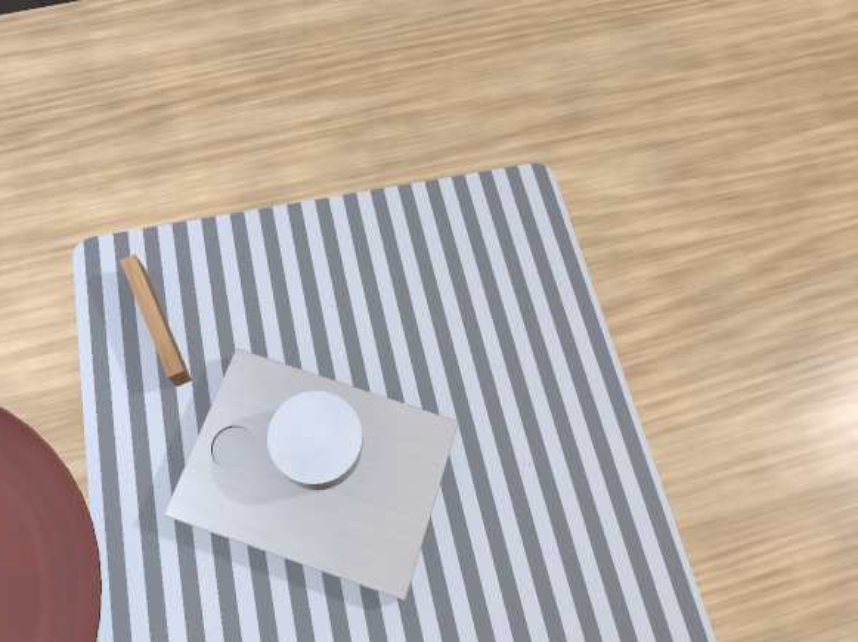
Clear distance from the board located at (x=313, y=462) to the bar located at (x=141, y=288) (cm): 2.1
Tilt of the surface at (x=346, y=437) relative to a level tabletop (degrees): 0
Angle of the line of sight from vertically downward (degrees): 23
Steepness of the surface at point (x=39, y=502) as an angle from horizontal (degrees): 21
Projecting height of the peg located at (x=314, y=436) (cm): 2.4
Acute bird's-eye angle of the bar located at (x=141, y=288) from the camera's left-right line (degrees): 62
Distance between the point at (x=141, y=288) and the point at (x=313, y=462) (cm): 14.6
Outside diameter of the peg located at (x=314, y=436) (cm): 4.7
